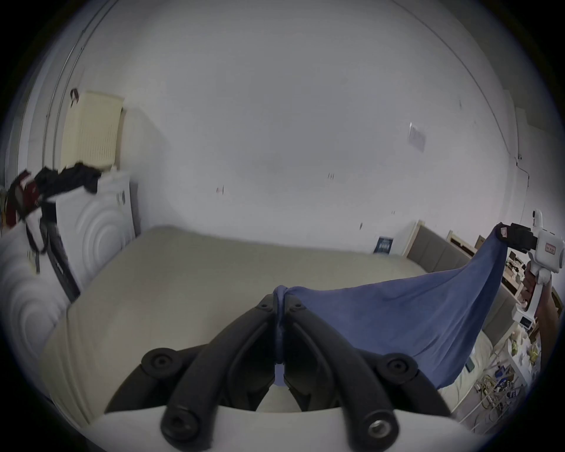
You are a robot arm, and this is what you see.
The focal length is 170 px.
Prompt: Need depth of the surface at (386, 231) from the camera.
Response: 117.6 cm

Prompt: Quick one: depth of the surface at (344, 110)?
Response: 79.9 cm

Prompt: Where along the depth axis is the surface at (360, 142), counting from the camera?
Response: 88.9 cm

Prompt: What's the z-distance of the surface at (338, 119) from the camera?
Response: 82.0 cm

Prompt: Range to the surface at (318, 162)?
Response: 91.5 cm

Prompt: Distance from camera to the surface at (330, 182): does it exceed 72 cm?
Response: yep

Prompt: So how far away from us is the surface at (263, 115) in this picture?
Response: 77.5 cm

